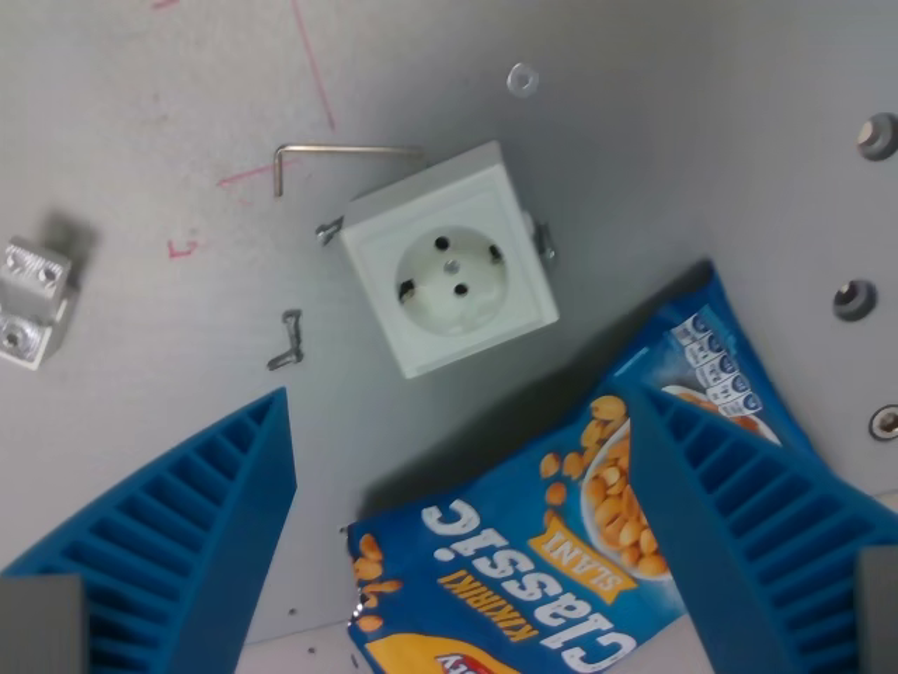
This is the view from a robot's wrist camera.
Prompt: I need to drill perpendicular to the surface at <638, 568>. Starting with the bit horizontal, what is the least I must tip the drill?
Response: 84 deg

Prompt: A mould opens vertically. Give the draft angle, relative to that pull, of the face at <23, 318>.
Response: 75 deg

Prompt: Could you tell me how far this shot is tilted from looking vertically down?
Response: 23 deg

